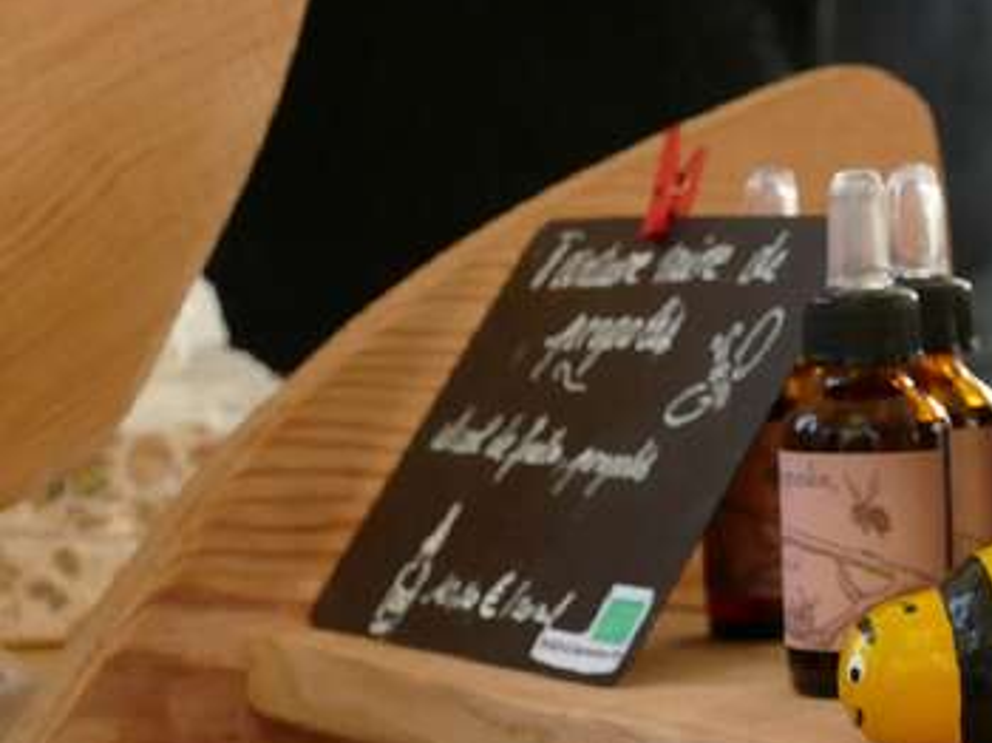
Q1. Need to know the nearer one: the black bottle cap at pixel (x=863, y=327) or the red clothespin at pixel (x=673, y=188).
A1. black bottle cap

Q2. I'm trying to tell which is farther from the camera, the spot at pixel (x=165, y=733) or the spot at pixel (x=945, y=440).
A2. spot at pixel (x=165, y=733)

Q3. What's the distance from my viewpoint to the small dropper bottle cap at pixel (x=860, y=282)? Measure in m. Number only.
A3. 0.917

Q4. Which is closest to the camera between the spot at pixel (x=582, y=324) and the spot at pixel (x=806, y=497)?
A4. spot at pixel (x=806, y=497)

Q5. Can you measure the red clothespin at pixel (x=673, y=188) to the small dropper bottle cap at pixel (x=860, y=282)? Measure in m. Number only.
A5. 0.143

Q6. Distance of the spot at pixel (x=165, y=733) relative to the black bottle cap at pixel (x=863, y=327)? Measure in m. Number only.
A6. 0.241

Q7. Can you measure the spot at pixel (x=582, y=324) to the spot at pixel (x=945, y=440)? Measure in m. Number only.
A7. 0.183

